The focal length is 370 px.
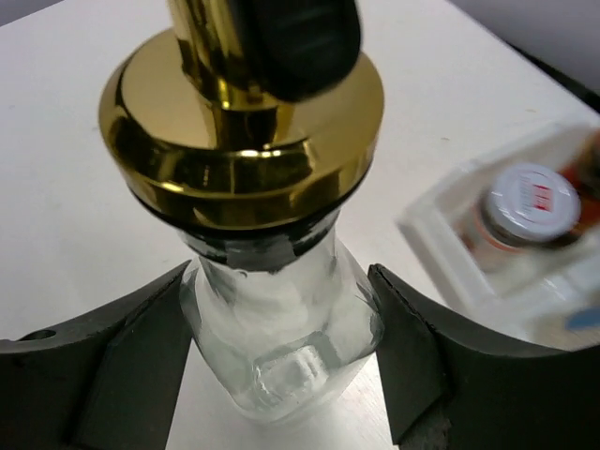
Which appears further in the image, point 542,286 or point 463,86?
point 463,86

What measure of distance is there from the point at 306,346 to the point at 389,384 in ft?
0.11

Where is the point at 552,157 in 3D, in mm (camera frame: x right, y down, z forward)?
(251, -72, 361)

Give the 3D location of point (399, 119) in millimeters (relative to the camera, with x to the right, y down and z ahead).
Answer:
(116, -129, 427)

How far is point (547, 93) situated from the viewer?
43.5 cm

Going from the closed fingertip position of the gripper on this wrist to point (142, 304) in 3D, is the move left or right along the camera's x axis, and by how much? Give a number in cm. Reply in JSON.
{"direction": "left", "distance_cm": 3.6}

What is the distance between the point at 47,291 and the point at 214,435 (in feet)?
0.70

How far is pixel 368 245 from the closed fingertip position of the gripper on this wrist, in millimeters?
230

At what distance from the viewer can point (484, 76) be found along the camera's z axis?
1.472 ft

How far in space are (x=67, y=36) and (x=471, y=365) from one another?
2.080 feet

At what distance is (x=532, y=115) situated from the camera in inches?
16.68

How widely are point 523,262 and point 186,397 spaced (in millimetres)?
332

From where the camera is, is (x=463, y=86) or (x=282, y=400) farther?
(x=463, y=86)

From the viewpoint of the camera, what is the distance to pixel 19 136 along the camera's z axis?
1.423 ft

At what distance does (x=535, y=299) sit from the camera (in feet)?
0.91

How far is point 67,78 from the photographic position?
47.0 centimetres

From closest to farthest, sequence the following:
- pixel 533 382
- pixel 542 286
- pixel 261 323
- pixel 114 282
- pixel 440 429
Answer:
pixel 533 382
pixel 440 429
pixel 261 323
pixel 542 286
pixel 114 282

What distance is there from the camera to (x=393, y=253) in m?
0.36

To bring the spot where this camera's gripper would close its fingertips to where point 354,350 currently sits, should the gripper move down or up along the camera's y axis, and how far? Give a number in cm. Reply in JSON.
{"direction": "down", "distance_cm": 2.0}

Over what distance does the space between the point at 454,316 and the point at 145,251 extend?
33.8cm

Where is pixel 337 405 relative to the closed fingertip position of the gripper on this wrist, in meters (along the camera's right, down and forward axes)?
(0.037, 0.132, 0.161)

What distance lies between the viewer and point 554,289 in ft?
0.89

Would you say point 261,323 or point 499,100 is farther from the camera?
point 499,100

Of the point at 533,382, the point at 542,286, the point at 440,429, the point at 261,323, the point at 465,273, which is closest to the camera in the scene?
the point at 533,382

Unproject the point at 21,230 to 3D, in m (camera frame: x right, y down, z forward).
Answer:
(-0.295, 0.000, 0.383)

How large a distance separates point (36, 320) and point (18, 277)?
0.168 ft

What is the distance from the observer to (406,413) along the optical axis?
99mm
